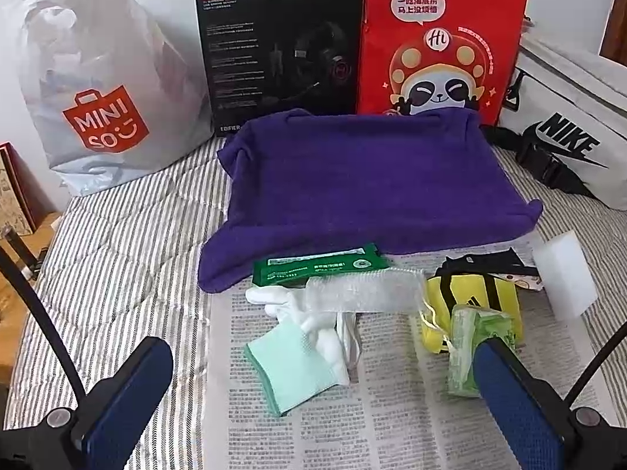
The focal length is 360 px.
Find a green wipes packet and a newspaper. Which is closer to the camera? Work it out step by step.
Green wipes packet: at (360, 260), depth ≈ 34.3 cm
Newspaper: at (387, 442), depth ≈ 24.7 cm
Comparison: 24.7 < 34.3
Closer: newspaper
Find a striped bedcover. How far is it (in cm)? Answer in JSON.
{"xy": [119, 270], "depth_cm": 35.9}
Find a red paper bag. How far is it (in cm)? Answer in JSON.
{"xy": [442, 27], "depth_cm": 40.4}
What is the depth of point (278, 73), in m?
0.447
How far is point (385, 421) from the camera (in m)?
0.259
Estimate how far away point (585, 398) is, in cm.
25.1
